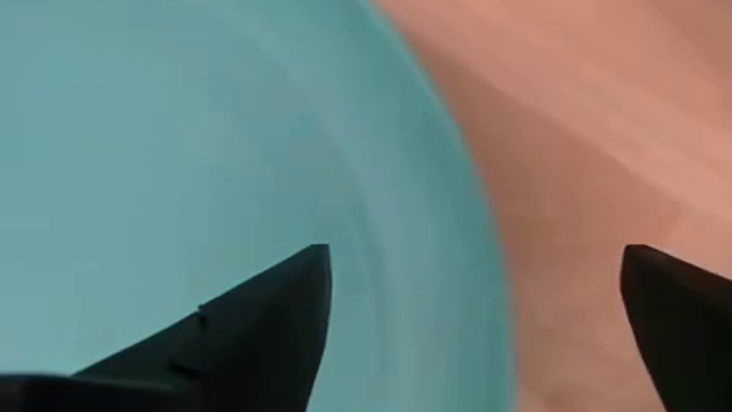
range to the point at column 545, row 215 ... 6.2 inches
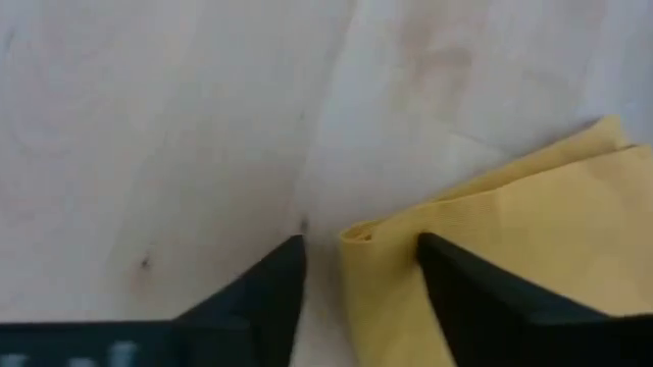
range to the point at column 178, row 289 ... 3.4 inches
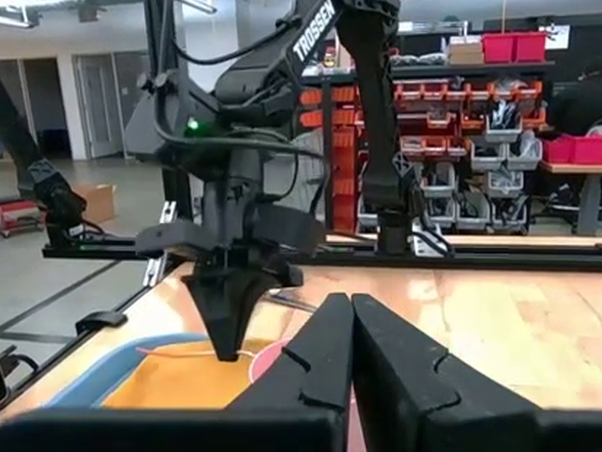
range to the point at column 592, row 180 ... 101.2 inches
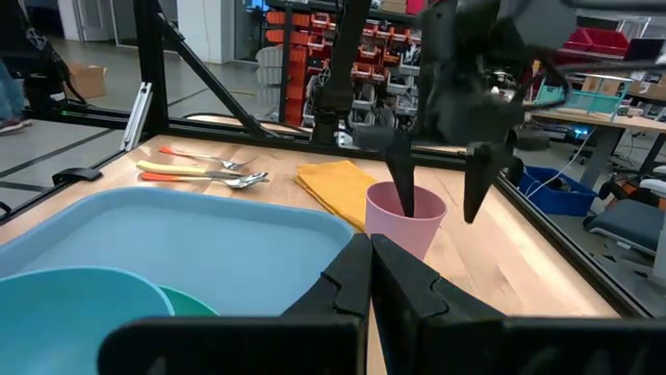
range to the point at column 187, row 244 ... 15.9 inches
